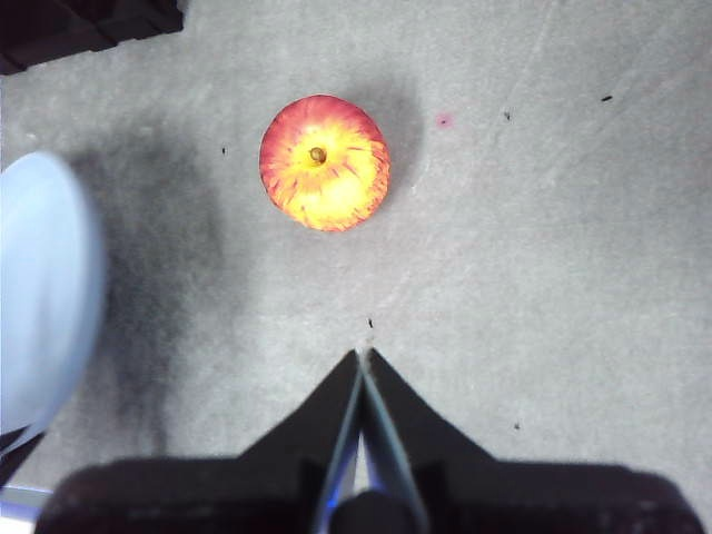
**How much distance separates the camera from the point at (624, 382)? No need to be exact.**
0.27 m

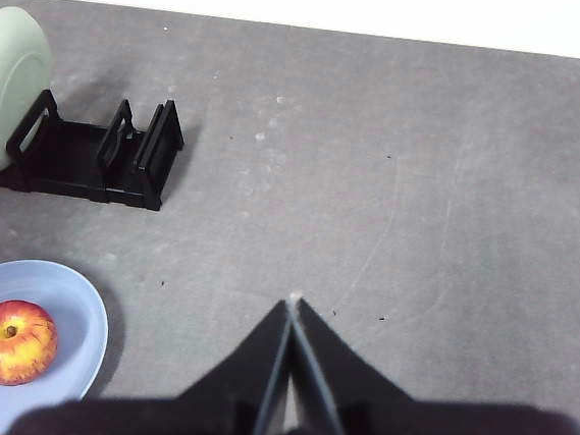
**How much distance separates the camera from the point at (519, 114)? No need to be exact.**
0.70 m

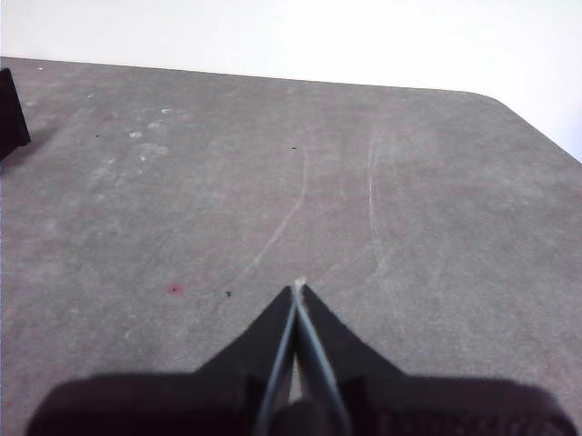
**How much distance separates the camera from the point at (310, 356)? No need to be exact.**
0.10 m

